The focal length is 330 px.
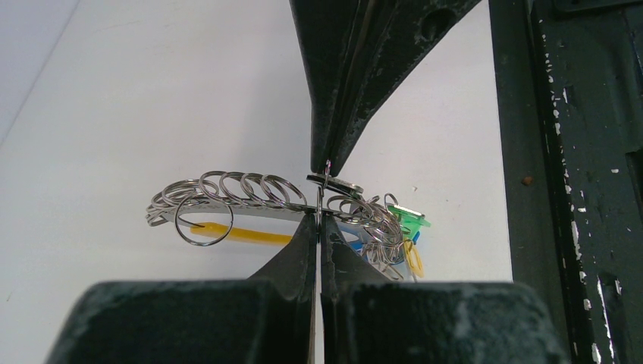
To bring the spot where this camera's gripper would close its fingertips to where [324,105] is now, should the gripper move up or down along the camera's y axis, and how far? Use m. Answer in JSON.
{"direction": "up", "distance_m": 0.043}

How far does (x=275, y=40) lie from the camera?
408mm

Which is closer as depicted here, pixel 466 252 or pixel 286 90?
pixel 466 252

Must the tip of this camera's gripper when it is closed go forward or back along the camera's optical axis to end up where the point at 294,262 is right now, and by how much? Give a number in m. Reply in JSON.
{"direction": "back", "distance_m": 0.059}

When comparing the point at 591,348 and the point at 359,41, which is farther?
the point at 591,348

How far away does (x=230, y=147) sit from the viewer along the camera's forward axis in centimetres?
36.0

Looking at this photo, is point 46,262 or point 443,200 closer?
point 443,200

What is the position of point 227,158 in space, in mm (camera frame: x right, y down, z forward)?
(-105, -28, 355)

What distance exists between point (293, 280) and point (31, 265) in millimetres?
463

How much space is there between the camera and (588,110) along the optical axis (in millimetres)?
260

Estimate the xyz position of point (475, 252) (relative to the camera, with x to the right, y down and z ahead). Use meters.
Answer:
(0.114, 0.052, 0.246)

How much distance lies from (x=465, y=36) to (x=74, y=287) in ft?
1.598

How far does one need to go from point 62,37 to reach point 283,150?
54.7 cm

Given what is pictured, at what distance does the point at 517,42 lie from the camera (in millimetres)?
319

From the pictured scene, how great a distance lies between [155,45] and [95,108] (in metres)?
0.127

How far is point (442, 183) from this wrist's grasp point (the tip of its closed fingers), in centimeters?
16.2

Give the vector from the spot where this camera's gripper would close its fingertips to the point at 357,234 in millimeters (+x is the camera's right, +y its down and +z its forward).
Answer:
(20, 9, 25)

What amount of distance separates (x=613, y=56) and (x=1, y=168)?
0.752 meters

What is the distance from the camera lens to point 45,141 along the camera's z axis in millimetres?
475

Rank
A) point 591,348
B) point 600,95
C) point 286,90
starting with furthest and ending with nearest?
point 286,90 → point 600,95 → point 591,348

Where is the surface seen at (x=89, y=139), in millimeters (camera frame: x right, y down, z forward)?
(-323, -62, 444)

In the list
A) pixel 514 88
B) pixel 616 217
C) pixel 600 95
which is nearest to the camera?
pixel 616 217

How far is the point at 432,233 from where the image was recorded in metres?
0.261

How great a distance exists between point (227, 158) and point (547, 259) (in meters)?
0.306

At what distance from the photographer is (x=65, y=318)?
0.339m

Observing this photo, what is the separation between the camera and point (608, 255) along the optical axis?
0.219 meters

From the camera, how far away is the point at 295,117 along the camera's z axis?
1.147 feet
